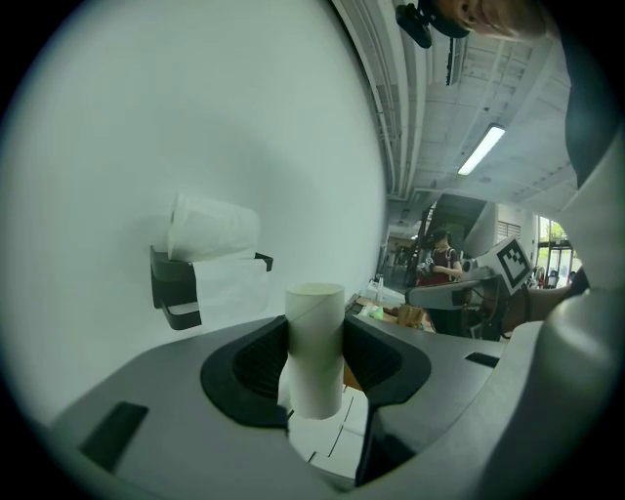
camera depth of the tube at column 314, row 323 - 9 centimetres
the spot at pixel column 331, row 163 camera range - 63 centimetres
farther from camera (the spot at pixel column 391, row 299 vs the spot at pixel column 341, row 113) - the spot at pixel column 391, row 299
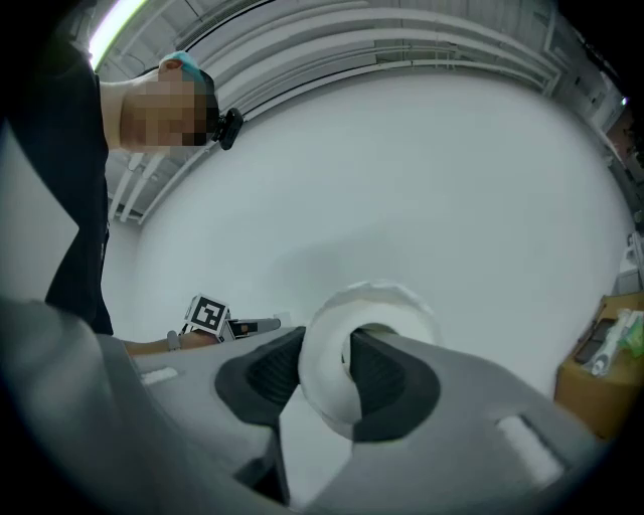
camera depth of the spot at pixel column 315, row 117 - 72 centimetres
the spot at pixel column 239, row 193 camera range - 68 centimetres
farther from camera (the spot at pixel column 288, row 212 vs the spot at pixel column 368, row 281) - the spot at pixel column 288, row 212
